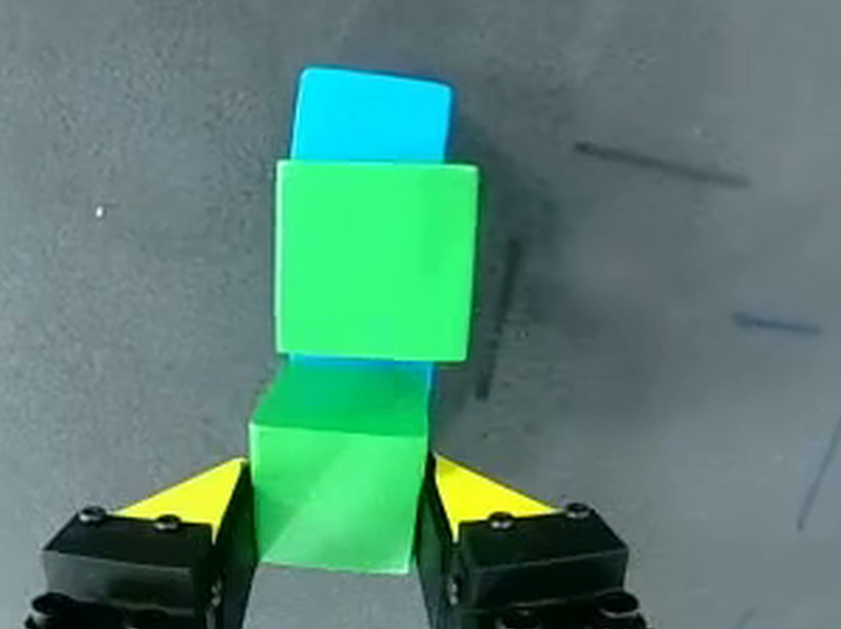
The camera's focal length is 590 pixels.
the green cube at (373,236) measured width:
0.028 meters
depth to the green cube at (373,236):
0.084 meters
